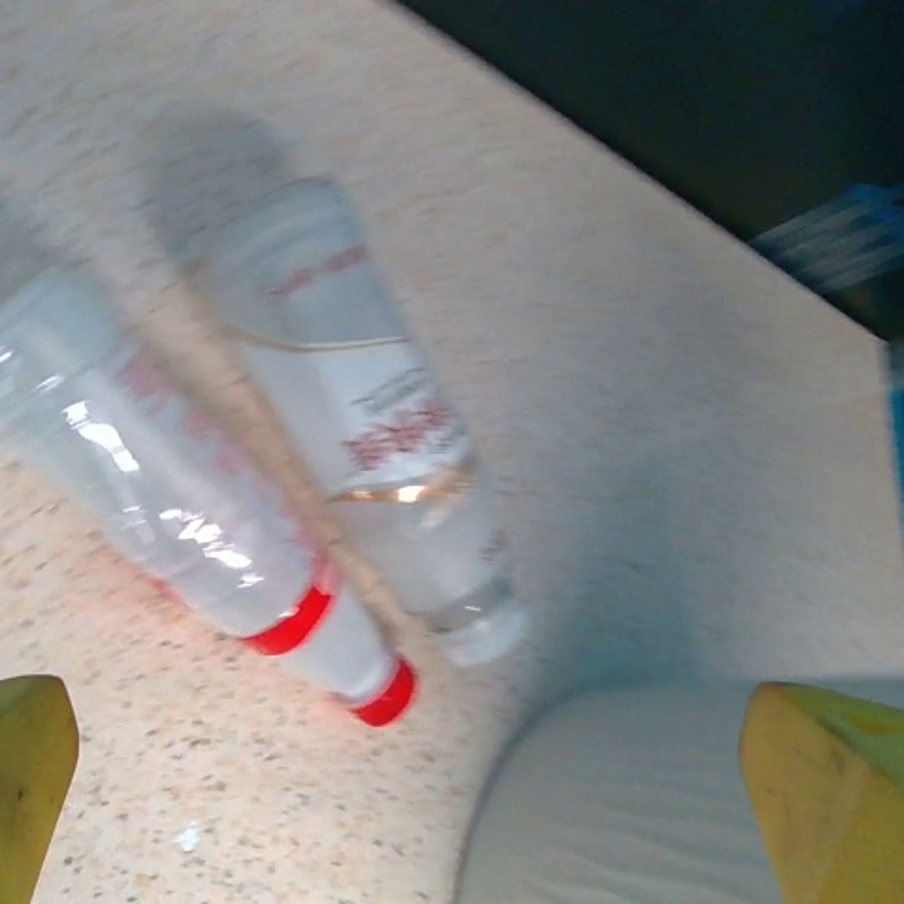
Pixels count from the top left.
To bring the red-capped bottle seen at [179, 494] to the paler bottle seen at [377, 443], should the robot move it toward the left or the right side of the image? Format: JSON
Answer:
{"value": "right"}
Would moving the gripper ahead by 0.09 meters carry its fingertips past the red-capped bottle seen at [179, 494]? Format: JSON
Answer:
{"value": false}
